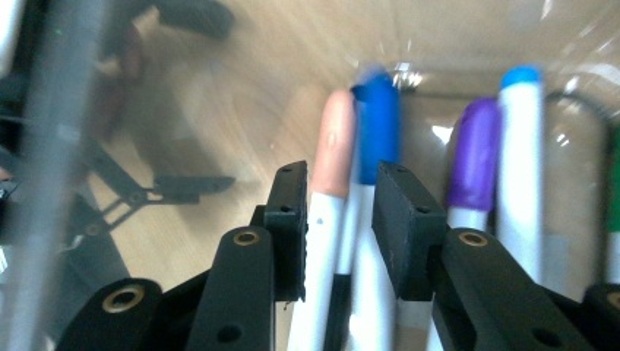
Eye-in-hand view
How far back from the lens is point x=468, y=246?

0.069 m

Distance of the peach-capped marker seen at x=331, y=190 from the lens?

0.137 m

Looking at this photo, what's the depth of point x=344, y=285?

0.142 m

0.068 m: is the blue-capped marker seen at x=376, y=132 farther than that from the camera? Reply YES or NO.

YES

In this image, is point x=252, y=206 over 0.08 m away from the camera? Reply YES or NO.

YES

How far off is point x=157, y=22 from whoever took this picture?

0.198 m

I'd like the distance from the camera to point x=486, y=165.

0.127 m

